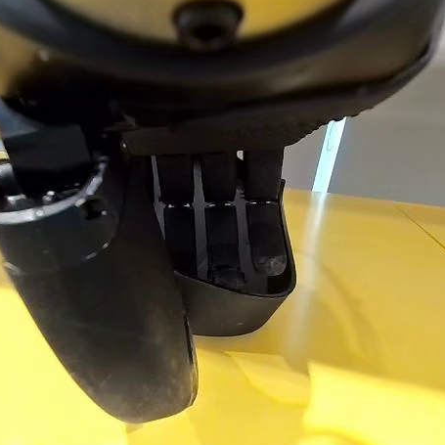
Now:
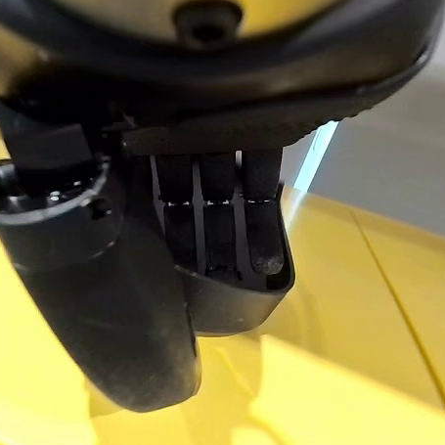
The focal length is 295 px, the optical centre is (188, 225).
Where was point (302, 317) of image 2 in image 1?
[425, 354]
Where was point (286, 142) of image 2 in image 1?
on the gripper
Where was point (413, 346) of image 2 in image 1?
out of view
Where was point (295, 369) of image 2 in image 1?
out of view
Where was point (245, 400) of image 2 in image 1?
out of view
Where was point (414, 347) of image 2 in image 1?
out of view
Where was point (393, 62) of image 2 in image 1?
on the gripper
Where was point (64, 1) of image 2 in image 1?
on the gripper
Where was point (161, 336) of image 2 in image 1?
on the gripper
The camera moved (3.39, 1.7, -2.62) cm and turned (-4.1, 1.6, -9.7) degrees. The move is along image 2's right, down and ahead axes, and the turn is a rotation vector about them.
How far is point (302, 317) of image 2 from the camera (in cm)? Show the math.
In image 1: (425, 354)
Lens distortion: small
Corrected for the turn = (425, 354) rotated by (4.1, -1.6, 9.7) degrees = (383, 362)
Parallax in x = 383 - 302 = 81 px
Pixels from centre = 383 - 188 = 195 px
Depth = (focal length * move right - pixels from centre * move ahead) / parallax = (295 * 3.39 - 195 * (-2.62)) / 81 = (1000.05 - (-510.9)) / 81 = 1510.95 / 81 = 18.7 cm
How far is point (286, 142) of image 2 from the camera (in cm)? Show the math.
In image 1: it moves with the camera, so can't triangulate
Depth ≈ 8.4 cm
